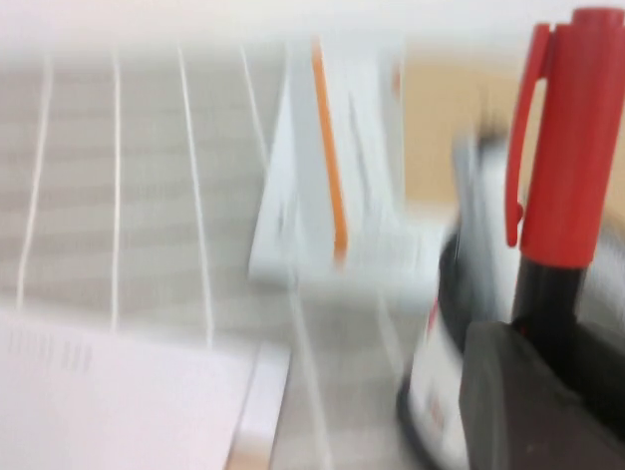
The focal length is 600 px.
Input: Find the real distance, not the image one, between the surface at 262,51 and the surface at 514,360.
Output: 44.8 cm.
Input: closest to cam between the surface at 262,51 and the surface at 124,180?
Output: The surface at 124,180.
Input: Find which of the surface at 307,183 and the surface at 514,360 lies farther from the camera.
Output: The surface at 307,183.
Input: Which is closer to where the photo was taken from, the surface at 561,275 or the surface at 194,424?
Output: The surface at 561,275.
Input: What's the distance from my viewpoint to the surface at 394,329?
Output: 35.2 cm.
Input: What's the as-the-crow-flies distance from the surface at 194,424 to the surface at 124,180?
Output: 19.5 cm.
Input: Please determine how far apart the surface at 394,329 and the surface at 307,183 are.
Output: 12.3 cm.
